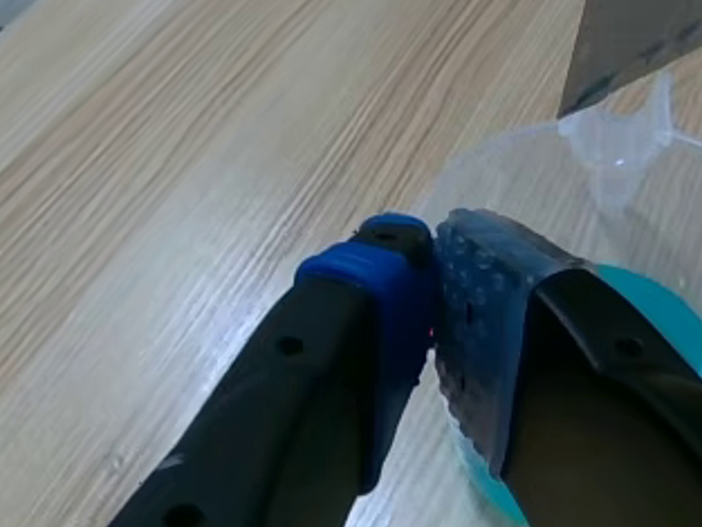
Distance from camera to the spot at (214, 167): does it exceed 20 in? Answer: No
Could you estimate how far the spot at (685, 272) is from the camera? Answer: It's roughly 9.7 in from the lens.
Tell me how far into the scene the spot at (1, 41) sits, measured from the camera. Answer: It's 17.3 in away.
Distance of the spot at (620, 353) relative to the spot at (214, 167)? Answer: My estimate is 11.8 in.
